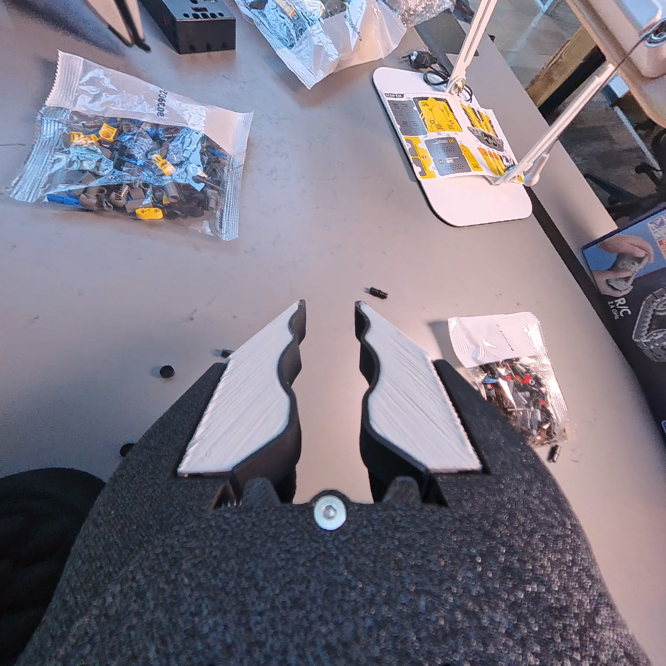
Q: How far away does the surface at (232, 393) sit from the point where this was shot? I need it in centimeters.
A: 8.2 centimeters
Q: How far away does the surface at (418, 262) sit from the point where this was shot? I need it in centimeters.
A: 27.1 centimeters
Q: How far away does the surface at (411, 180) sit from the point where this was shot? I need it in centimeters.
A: 30.4 centimeters
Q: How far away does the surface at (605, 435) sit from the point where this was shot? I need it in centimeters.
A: 28.5 centimeters
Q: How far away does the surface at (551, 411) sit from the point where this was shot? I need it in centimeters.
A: 25.9 centimeters
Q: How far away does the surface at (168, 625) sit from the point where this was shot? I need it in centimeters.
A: 3.9 centimeters
